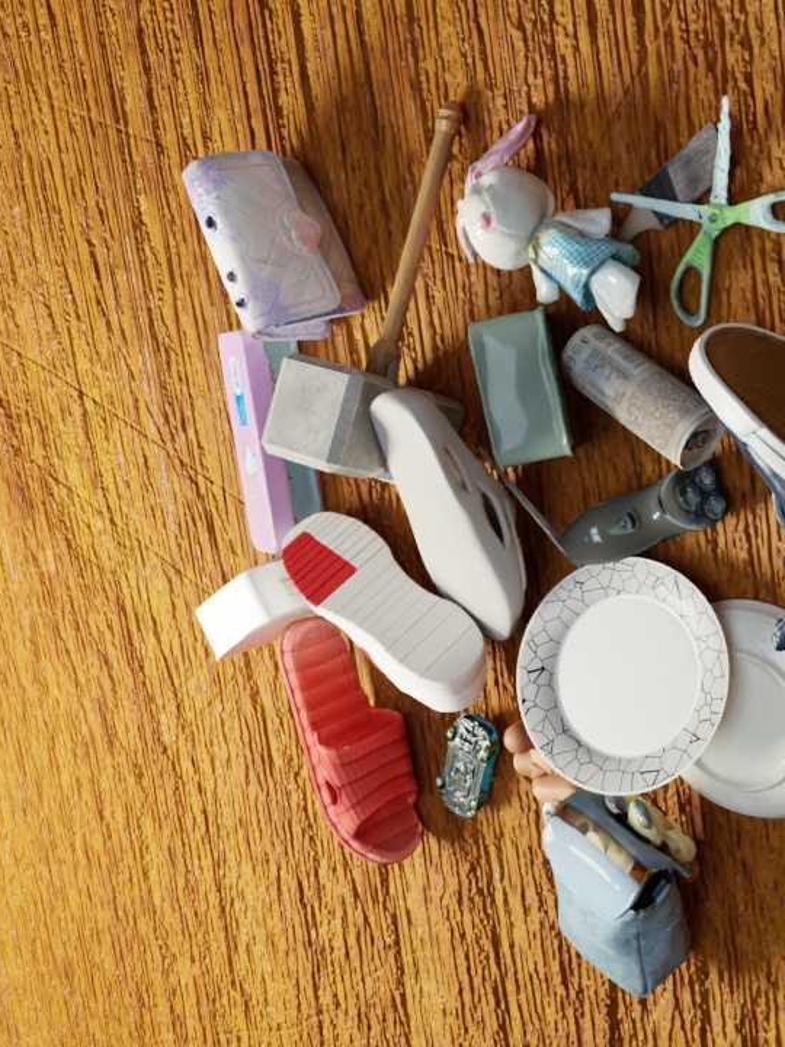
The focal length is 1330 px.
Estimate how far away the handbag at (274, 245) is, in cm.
116.0
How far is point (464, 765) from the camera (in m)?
1.205
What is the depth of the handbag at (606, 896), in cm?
109.9
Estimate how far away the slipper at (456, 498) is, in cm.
110.0
